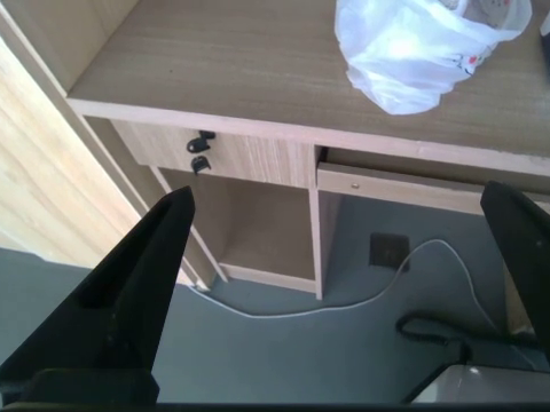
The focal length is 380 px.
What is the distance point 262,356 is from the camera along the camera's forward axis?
1002 mm

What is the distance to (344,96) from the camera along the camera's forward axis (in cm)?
46.0

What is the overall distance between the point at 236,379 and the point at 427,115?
2.724 ft

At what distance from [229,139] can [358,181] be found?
0.190 m

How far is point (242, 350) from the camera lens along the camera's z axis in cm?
101.6

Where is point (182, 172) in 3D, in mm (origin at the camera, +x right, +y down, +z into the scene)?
(-177, -66, 747)

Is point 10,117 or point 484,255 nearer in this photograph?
point 10,117

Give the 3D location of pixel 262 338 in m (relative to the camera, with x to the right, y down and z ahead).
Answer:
(-0.030, 0.363, 1.026)

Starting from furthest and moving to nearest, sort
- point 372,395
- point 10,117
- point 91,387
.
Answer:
point 372,395 > point 10,117 > point 91,387

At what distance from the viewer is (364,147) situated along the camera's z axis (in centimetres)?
43.9

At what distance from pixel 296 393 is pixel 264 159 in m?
0.682

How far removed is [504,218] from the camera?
11.1cm

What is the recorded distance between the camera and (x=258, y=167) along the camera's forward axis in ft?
1.827

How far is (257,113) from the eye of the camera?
457 millimetres

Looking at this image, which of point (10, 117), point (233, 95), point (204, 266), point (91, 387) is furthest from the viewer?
point (204, 266)

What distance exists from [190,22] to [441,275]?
0.913m

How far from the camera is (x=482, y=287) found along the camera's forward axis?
1.022 meters

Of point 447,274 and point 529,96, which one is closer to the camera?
point 529,96

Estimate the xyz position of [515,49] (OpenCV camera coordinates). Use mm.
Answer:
(324, -211, 482)

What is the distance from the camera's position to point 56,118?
526mm

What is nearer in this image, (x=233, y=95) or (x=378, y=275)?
(x=233, y=95)

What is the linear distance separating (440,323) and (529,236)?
3.343 feet

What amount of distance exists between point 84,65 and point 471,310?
1.047m
